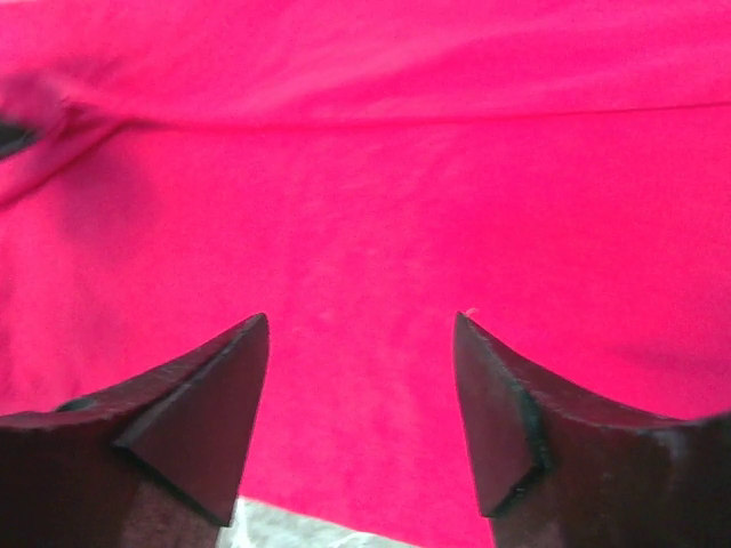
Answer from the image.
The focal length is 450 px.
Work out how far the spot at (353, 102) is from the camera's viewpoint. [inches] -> 10.4 in
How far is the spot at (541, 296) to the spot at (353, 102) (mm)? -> 155 mm
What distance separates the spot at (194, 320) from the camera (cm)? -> 31.0 cm
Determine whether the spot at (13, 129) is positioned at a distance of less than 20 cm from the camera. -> nope
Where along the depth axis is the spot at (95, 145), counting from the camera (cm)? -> 33.2 cm
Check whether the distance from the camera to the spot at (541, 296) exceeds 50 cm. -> nope
